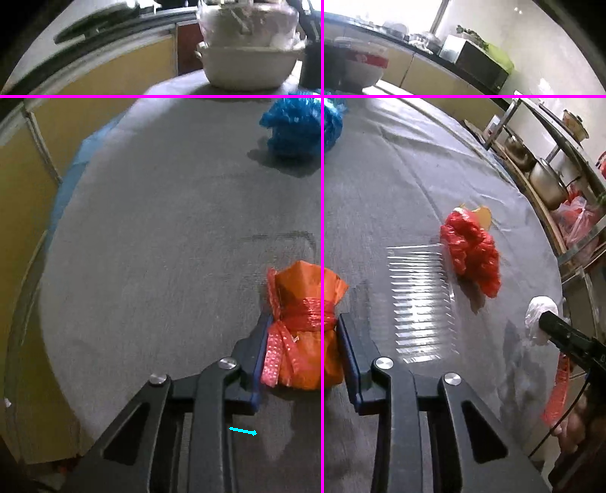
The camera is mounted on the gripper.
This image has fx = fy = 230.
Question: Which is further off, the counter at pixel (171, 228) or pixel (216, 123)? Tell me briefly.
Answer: Looks like pixel (216, 123).

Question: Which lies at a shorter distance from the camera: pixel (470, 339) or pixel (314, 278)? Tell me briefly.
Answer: Going with pixel (314, 278).

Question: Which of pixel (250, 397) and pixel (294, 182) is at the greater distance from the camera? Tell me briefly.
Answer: It's pixel (294, 182).

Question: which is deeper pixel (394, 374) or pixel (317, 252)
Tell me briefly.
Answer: Pixel (317, 252), by depth.

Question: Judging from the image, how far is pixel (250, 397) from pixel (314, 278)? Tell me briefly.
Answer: It's about 7.0 centimeters.

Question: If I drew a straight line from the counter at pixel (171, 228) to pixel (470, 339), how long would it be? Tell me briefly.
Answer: 26.0 centimeters or so.

